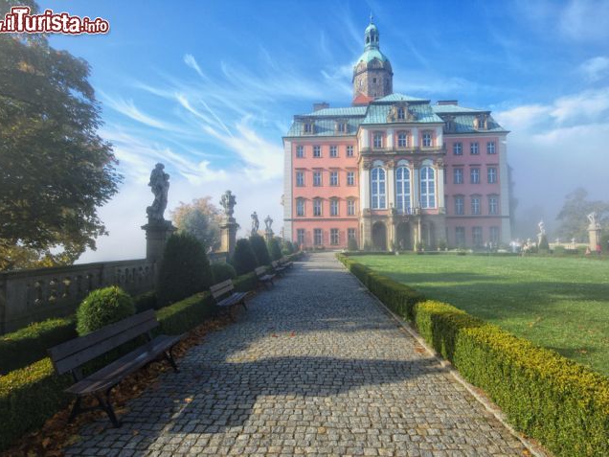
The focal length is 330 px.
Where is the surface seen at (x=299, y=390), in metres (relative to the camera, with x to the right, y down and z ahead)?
(-0.06, 1.98, 4.03)

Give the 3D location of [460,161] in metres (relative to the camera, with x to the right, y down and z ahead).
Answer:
(20.62, -8.89, 43.02)

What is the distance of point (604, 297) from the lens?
911 cm

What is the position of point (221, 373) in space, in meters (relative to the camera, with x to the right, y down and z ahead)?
(-1.15, 2.02, 4.63)

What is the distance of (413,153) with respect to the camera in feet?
129

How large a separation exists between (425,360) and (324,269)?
1467cm

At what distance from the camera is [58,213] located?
35.6ft

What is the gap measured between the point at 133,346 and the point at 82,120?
398 inches

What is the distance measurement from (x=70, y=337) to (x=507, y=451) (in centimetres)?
589

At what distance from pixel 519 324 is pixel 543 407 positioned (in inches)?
167

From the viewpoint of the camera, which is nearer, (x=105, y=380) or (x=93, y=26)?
(x=105, y=380)

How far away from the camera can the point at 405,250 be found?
3776 cm

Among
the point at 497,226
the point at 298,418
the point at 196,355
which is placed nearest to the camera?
the point at 298,418

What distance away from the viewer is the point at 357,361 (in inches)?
196

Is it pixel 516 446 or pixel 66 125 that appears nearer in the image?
pixel 516 446

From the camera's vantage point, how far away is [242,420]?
133 inches

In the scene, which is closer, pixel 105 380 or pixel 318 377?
pixel 105 380

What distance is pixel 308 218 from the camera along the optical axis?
43401 mm

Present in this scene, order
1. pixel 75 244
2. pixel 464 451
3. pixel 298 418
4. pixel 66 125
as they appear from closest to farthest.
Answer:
pixel 464 451 → pixel 298 418 → pixel 66 125 → pixel 75 244

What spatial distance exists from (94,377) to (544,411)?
14.3 ft

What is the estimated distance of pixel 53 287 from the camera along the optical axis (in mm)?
6472

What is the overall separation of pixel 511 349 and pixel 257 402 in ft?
9.21

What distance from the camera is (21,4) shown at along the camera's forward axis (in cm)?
1052
